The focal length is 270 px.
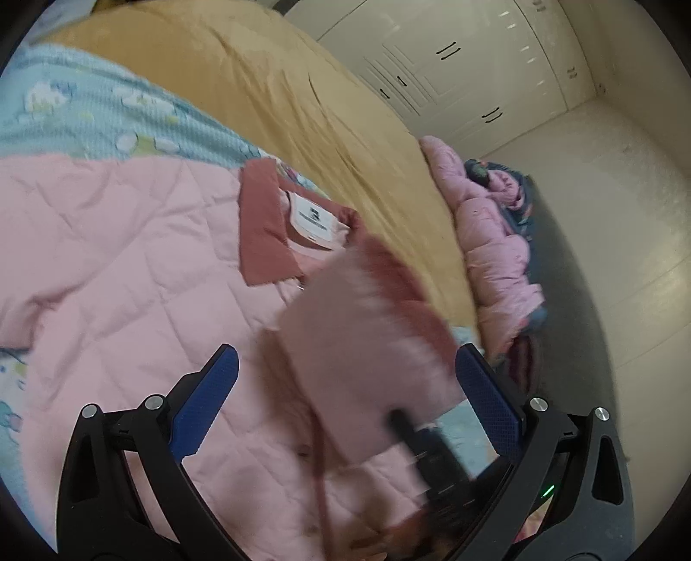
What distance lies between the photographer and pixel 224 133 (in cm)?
30.6

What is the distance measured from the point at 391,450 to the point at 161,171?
1.458 ft

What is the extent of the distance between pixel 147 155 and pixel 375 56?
2.319 m

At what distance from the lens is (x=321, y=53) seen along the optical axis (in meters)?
0.949

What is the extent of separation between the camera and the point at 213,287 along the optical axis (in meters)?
0.232

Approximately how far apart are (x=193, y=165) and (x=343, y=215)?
0.250 metres

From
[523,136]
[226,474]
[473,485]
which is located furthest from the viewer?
[523,136]

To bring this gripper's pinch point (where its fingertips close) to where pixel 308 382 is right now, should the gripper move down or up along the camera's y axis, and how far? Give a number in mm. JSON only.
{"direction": "down", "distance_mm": 59}

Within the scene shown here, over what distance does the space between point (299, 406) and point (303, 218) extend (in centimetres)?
23.8

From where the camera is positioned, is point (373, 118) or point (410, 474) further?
point (373, 118)

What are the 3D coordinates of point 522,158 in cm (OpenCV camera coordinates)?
(177.6, -117.0, 204.8)

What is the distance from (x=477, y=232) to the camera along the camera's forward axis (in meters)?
1.056

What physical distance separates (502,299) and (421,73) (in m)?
2.094

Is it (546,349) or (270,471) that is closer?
(270,471)

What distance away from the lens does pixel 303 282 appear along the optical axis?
327 millimetres

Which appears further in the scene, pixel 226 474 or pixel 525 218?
pixel 525 218

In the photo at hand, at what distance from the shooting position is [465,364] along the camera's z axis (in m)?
0.100

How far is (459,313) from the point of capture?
781 mm

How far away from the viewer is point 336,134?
2.021 ft

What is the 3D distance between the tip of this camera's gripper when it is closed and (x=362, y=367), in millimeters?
81

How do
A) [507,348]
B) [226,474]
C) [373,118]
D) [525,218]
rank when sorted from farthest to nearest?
[525,218]
[373,118]
[507,348]
[226,474]

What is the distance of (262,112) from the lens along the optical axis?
0.420 m

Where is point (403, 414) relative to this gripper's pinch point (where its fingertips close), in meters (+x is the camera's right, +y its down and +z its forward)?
(0.045, 0.074, 0.053)

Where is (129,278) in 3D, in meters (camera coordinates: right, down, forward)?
(-0.177, 0.003, 0.165)

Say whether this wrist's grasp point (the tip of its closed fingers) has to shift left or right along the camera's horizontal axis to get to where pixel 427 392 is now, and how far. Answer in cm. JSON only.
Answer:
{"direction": "right", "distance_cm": 6.2}

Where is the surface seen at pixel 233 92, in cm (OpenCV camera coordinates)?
(-21.1, -34.7, 38.4)

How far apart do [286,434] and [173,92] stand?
49.2cm
